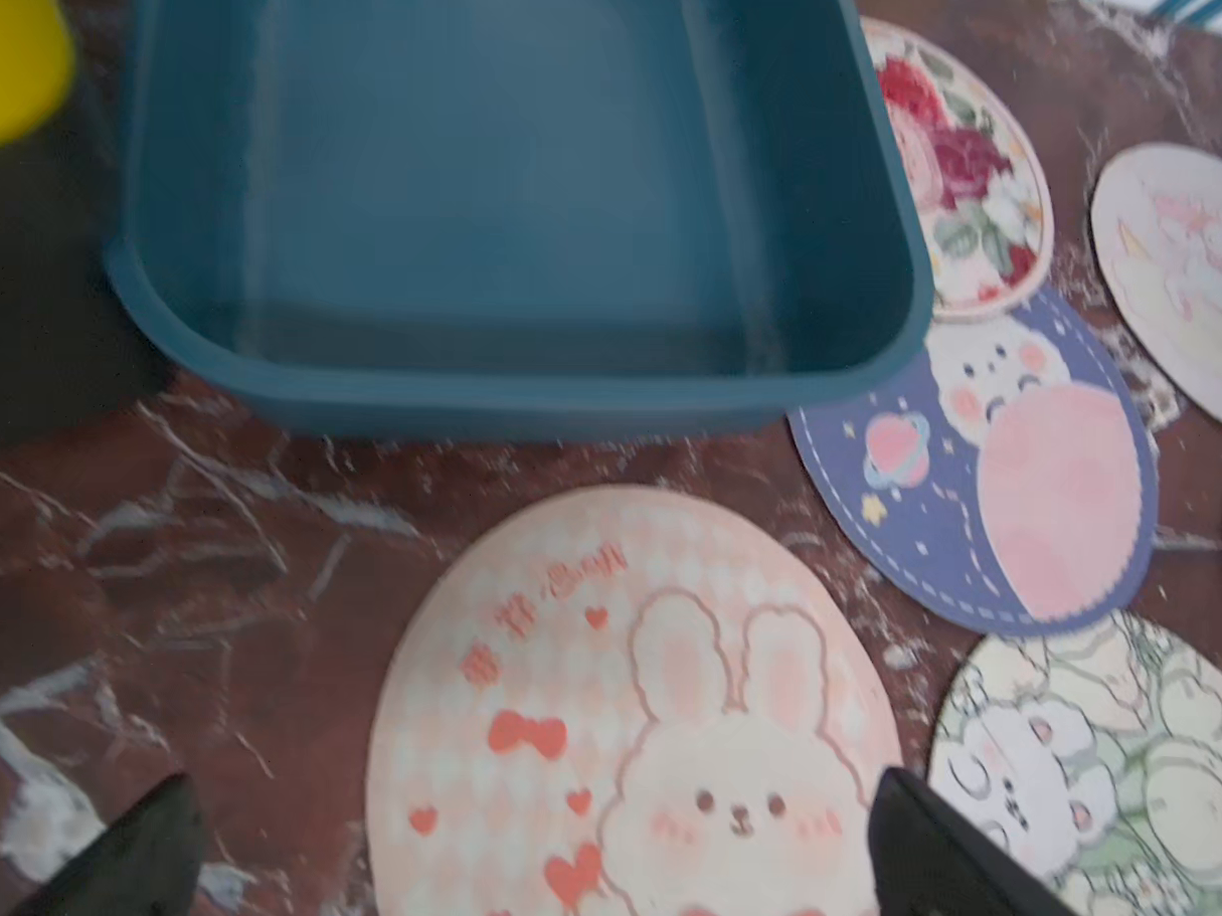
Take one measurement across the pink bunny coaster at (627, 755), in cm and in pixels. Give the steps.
Physical span ≈ 17.9 cm
Opposite edges: (368, 753), (898, 753)
Span in pixels = 898 − 368 = 530 px
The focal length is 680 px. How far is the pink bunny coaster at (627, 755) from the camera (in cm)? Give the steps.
Depth = focal length × physical span ÷ span in pixels = 680 × 17.9 ÷ 530 = 23.0 cm
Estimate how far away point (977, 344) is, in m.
0.308
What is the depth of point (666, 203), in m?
0.294
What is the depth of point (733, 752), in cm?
22.4
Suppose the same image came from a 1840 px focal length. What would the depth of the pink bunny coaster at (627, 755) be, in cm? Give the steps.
Depth = focal length × physical span ÷ span in pixels = 1840 × 17.9 ÷ 530 = 62.1 cm
